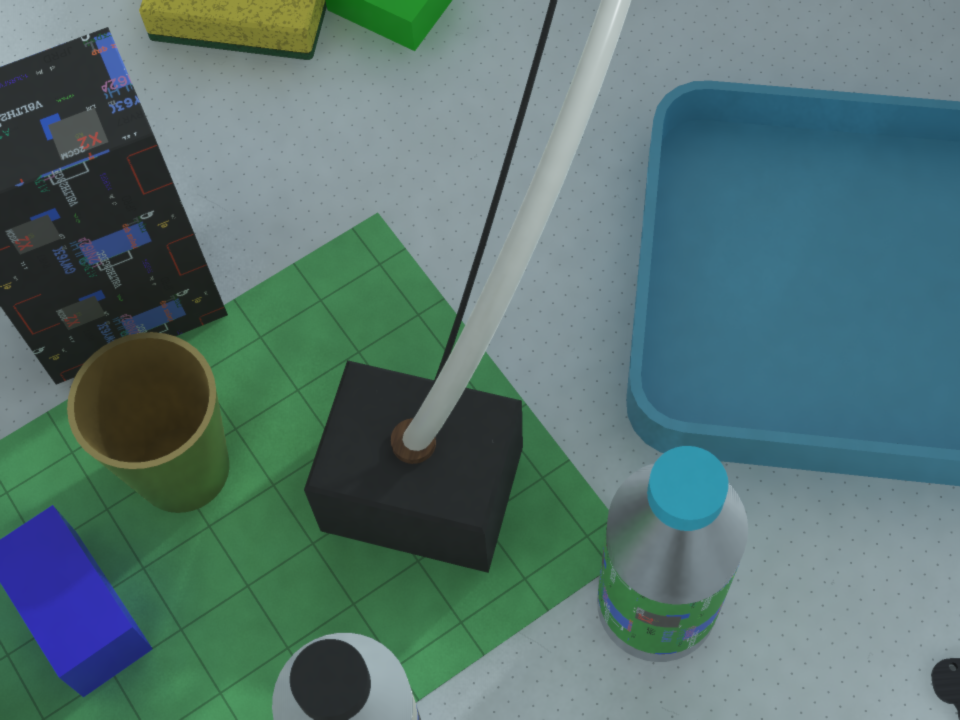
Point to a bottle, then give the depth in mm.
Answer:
(343, 682), 569 mm

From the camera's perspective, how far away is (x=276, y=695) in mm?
605

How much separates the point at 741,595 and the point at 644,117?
278 millimetres

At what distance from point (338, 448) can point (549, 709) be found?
15.7cm

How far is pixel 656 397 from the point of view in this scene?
0.760 meters

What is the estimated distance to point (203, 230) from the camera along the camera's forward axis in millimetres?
815

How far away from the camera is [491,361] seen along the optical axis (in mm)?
774

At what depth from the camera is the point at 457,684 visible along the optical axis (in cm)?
70.4

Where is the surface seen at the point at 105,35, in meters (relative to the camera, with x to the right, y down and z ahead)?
(-0.165, -0.143, 0.658)

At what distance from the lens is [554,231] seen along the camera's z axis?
80.7 centimetres

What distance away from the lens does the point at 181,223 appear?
700 mm

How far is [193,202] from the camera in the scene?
82.3 centimetres

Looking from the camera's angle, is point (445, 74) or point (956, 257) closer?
point (956, 257)

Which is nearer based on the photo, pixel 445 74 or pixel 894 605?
pixel 894 605

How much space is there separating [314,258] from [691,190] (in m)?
0.208

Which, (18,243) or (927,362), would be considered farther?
(927,362)

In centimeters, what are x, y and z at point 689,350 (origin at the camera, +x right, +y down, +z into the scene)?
(10.8, -0.5, 77.1)
